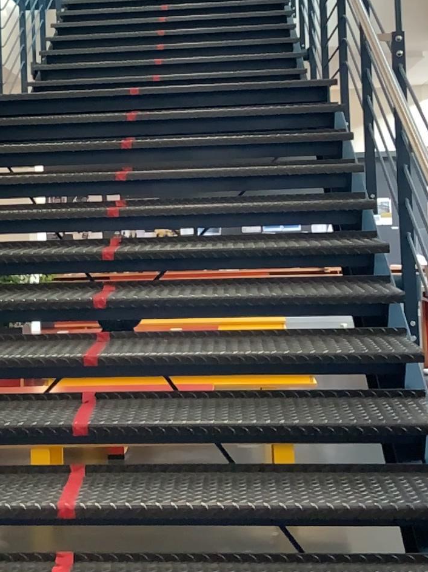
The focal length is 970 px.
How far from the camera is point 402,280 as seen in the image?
3813mm

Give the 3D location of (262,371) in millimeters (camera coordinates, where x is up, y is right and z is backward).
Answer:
(-294, 165, -3472)

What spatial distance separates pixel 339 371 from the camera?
3.50 meters

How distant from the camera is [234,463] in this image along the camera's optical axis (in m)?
3.08

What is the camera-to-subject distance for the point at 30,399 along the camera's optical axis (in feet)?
11.1

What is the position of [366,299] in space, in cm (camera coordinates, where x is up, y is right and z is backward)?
(-5, 60, -391)

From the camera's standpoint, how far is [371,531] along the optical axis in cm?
286

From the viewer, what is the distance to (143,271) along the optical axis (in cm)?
408

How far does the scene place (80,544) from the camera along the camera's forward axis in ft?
9.23

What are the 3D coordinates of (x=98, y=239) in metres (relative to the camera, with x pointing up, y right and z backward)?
(0.20, -0.51, -4.30)

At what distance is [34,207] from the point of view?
180 inches

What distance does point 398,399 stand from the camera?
329 centimetres
